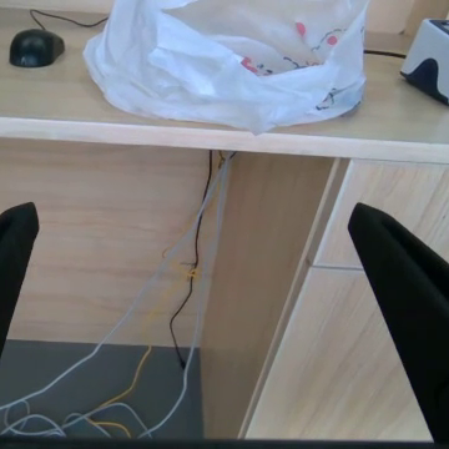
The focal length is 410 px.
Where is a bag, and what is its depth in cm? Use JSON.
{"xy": [231, 56], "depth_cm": 26.7}
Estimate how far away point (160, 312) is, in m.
1.209
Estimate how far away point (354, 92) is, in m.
0.381
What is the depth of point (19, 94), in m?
0.400
